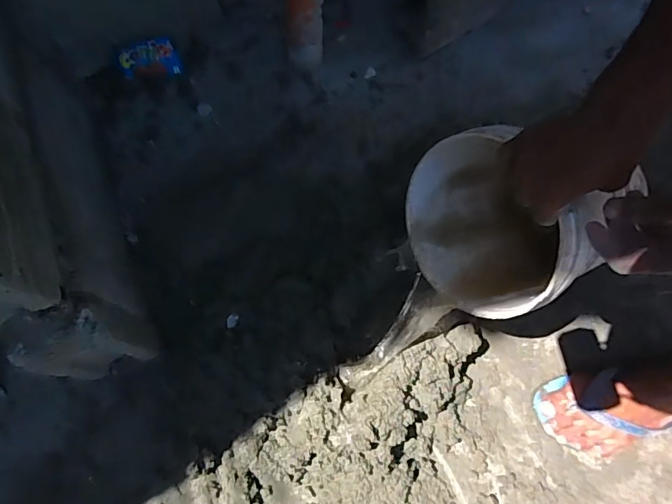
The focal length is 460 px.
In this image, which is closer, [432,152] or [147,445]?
[432,152]

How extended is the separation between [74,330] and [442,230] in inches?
17.28

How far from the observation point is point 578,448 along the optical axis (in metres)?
0.61

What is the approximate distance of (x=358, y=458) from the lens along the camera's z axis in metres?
0.57

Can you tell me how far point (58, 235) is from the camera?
0.49 m

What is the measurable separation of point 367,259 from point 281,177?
0.668 ft

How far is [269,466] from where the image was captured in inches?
23.55

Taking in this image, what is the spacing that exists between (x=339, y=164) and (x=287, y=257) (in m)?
0.19

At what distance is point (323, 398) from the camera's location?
0.58 m

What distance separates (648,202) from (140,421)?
0.66 metres

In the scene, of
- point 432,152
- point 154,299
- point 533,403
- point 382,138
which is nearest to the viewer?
point 432,152

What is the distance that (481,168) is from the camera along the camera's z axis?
0.59 meters

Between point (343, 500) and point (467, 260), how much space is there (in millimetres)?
345

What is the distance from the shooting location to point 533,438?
0.63 meters

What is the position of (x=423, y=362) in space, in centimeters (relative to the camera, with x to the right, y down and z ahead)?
(11.1, 14.1, 59.1)

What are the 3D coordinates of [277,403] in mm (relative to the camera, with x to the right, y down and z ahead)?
(-78, 202, 612)

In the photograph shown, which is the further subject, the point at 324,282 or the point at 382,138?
the point at 382,138

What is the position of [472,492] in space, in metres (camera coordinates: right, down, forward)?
(0.178, 0.316, 0.613)

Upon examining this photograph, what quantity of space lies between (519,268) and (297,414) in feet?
1.10

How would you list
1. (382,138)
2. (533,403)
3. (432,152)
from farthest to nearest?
(382,138) > (533,403) > (432,152)

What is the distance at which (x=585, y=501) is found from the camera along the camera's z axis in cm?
60.8

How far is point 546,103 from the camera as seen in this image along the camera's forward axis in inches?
31.13

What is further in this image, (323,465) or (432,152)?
(323,465)
